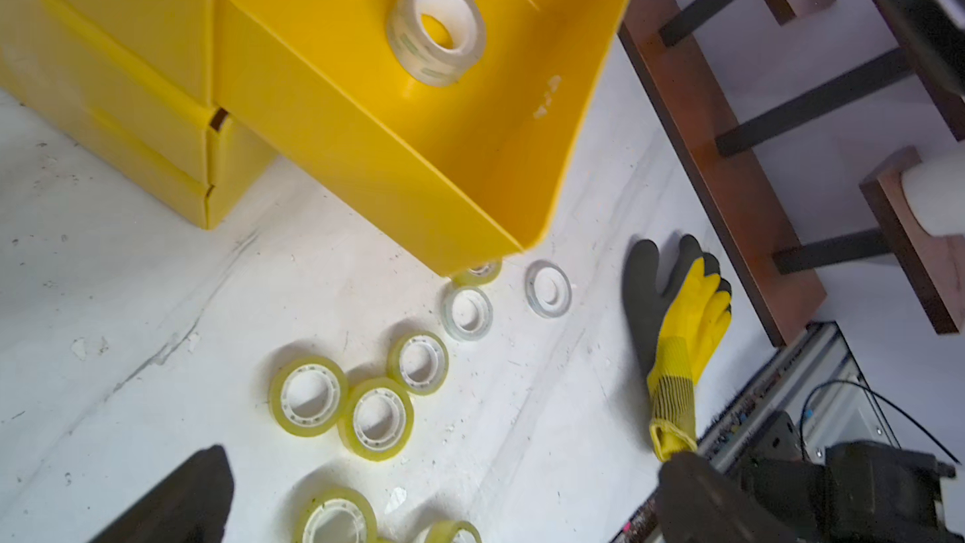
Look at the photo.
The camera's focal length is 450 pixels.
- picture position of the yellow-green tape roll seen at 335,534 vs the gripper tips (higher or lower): Lower.
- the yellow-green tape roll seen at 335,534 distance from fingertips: 23.8 cm.
